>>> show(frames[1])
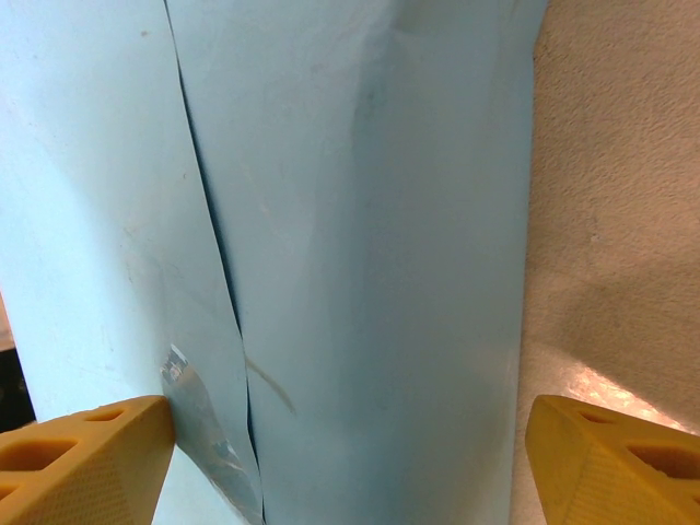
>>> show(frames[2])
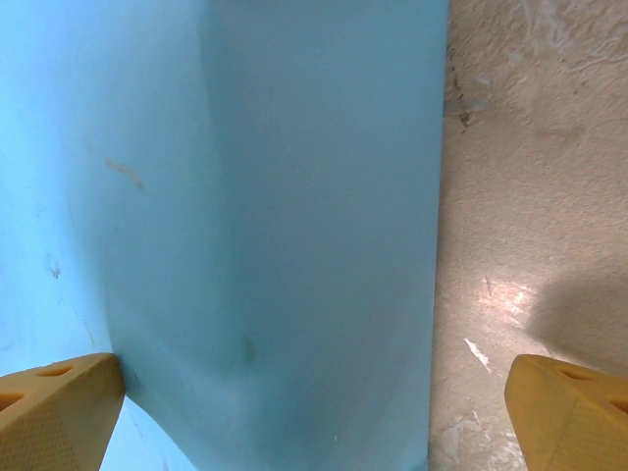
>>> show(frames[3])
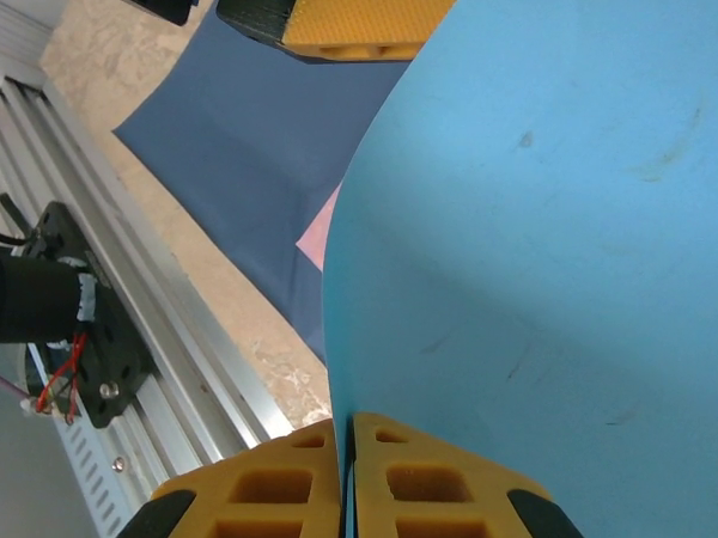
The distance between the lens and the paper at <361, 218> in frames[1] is 7.4cm.
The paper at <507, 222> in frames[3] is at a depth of 15.7cm.
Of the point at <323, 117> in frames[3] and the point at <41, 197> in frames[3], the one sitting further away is the point at <41, 197> in frames[3].
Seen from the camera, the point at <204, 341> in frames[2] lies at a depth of 6.7cm.
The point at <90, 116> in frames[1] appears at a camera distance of 9.6cm.
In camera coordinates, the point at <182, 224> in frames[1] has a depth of 8.9cm.
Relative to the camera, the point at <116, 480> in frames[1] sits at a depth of 7.4cm.
